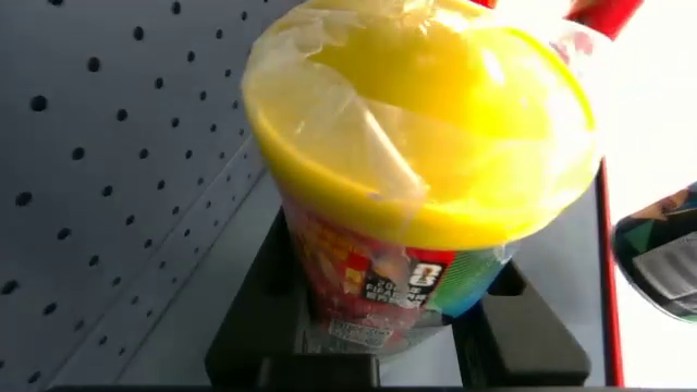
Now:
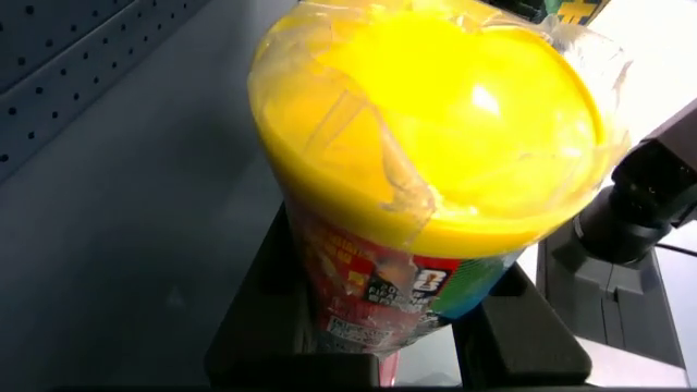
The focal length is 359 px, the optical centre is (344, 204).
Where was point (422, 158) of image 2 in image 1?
moved
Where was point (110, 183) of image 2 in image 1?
hidden
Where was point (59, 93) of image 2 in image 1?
[238, 176]
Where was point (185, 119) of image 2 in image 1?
hidden
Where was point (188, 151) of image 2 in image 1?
hidden
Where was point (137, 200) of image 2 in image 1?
hidden
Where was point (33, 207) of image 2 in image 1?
[225, 305]
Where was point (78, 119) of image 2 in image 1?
[249, 198]
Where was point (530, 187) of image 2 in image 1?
moved
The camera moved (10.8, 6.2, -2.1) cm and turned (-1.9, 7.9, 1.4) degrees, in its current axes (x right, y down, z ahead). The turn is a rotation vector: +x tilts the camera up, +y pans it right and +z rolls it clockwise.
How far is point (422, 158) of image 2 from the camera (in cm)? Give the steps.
Match in image 1: it moved, so can't triangulate
Depth ≈ 5.3 cm
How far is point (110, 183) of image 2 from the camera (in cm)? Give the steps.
Match in image 1: hidden, so can't triangulate
Depth ≈ 27.3 cm
